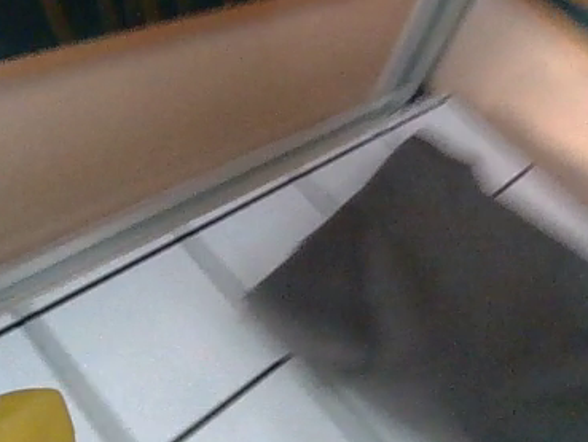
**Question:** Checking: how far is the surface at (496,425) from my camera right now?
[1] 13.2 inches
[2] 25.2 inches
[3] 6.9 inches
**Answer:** 1

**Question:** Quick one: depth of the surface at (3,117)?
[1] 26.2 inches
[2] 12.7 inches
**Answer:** 2

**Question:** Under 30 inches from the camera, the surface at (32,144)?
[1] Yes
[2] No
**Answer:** 1

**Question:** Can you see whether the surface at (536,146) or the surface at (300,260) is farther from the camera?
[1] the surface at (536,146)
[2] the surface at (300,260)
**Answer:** 1

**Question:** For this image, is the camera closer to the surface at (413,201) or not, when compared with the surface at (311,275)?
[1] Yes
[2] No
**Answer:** 2

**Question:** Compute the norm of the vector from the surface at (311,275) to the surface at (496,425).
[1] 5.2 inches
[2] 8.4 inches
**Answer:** 1

